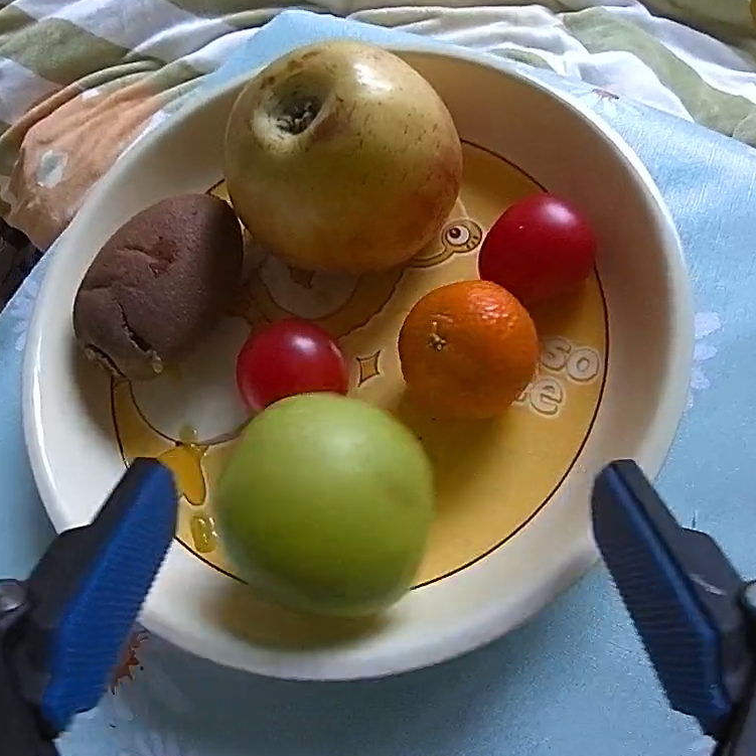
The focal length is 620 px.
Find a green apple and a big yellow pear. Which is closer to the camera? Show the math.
Green apple: at (328, 506), depth ≈ 11.5 cm
Big yellow pear: at (343, 154), depth ≈ 15.4 cm
Comparison: 11.5 < 15.4
Closer: green apple
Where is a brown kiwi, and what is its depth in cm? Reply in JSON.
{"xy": [162, 280], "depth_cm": 17.4}
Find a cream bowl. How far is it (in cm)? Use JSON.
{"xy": [663, 265], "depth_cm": 14.9}
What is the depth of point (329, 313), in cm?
19.6
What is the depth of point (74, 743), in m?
0.149
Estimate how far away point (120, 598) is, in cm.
7.8
